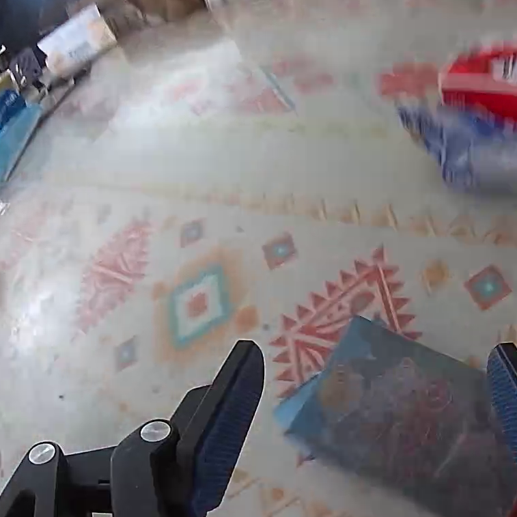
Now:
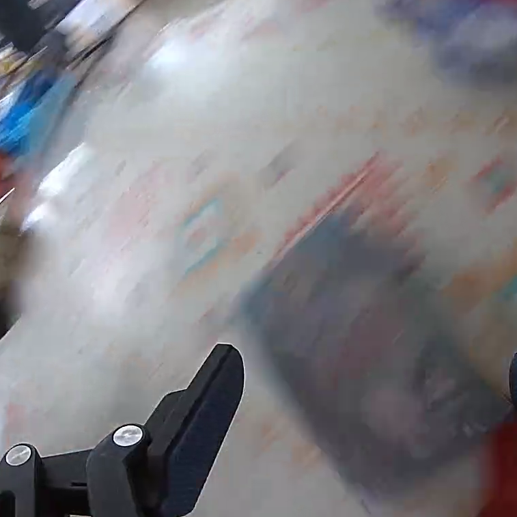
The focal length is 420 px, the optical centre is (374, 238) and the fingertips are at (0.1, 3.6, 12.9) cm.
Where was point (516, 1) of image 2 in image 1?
out of view
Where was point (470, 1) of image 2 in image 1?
[481, 122]
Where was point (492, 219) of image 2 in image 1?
[487, 317]
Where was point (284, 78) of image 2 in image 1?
[284, 158]
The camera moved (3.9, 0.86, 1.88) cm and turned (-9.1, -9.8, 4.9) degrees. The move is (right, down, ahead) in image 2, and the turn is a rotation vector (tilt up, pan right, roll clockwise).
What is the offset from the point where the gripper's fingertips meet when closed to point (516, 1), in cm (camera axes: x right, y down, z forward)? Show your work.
In image 1: out of view, so can't triangulate
Estimated depth ~ 15.2 cm
Right of the camera ~ 6.1 cm
Down from the camera ~ -10.2 cm
Offset = (right, down, depth) - fingertips = (6.1, -10.2, 15.2) - (0.1, 3.6, 12.9) = (6.0, -13.8, 2.3) cm
Would closing now pinch that exact spot? no
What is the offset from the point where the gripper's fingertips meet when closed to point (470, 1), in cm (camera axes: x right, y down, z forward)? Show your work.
In image 1: (481, 122)
Lens distortion: too large to triangulate
Estimated depth ~ 16.1 cm
Right of the camera ~ 4.3 cm
Down from the camera ~ -10.5 cm
Offset = (right, down, depth) - fingertips = (4.3, -10.5, 16.1) - (0.1, 3.6, 12.9) = (4.2, -14.1, 3.2) cm
Would closing now pinch that exact spot? no
